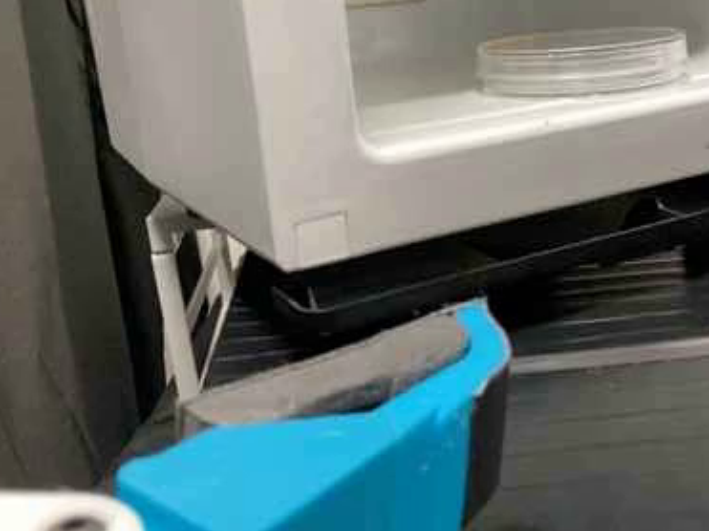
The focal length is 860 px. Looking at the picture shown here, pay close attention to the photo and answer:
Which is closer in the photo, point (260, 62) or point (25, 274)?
point (260, 62)

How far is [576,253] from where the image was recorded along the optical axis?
304mm

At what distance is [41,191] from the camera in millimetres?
861

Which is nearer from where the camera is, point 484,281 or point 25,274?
point 484,281

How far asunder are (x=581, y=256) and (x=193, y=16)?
0.158 meters

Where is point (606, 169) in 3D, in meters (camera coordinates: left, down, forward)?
(-0.094, -0.036, 0.321)

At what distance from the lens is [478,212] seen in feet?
0.972

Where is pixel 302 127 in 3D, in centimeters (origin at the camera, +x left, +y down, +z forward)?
(1.5, -4.2, 25.6)

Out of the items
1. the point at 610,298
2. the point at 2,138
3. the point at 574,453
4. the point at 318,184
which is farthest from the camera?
the point at 2,138

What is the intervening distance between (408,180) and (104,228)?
2.187 feet

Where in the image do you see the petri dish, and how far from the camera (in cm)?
(581,60), 34.9 cm

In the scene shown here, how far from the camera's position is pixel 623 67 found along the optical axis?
13.74 inches

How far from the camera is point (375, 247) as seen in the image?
27.9 centimetres

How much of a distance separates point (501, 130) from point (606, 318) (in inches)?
2.93

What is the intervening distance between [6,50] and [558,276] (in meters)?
0.664

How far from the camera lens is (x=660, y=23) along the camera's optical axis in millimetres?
493

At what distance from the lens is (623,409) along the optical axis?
243 millimetres

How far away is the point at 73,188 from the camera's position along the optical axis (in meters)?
0.871
